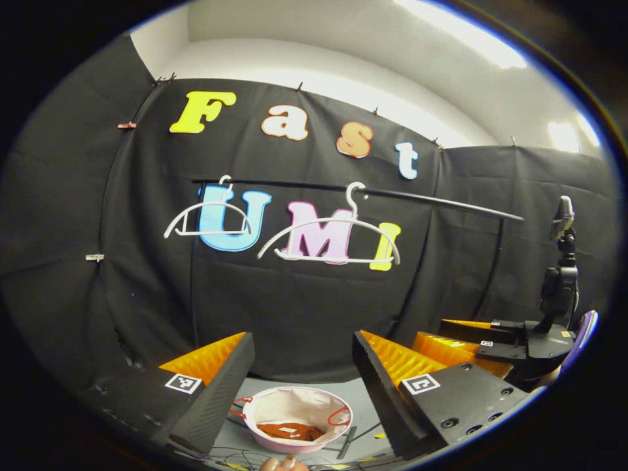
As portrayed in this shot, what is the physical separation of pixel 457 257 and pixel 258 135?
4.154 feet

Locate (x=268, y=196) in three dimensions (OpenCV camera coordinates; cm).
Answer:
(-20.4, -20.1, 91.5)

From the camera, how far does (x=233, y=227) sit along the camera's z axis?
881 mm

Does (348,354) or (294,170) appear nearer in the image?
(294,170)

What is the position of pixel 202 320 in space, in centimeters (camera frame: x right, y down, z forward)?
(-57.5, 50.2, 88.9)

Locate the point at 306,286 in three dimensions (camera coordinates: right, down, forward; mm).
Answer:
(-36, 287, 1014)

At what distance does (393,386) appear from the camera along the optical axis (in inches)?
2.66

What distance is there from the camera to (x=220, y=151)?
2.726 ft

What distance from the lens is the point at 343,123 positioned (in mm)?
1012

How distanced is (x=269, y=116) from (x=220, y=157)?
0.349 m

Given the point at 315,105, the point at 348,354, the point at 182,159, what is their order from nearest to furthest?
1. the point at 182,159
2. the point at 315,105
3. the point at 348,354

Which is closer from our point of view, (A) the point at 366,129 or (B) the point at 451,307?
(B) the point at 451,307

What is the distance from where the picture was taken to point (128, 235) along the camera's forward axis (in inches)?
28.17

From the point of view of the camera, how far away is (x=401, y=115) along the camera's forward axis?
4.000 feet

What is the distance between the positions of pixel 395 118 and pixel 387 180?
2.034 ft

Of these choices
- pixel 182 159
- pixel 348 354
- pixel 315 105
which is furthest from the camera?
pixel 348 354

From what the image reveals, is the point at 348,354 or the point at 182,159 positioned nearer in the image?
the point at 182,159

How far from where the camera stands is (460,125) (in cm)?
148.0

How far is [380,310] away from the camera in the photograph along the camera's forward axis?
115.6 cm

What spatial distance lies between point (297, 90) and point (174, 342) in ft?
5.909

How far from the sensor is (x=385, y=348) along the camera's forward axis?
0.115 metres

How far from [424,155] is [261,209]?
113.0 centimetres

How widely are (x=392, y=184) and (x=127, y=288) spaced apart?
5.213ft
